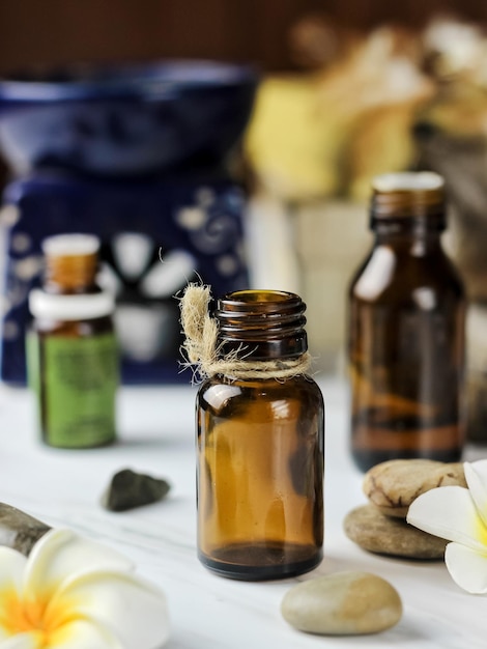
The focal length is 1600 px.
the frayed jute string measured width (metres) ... 0.031
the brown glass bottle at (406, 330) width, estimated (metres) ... 0.034
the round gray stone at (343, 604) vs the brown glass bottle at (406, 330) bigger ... brown glass bottle
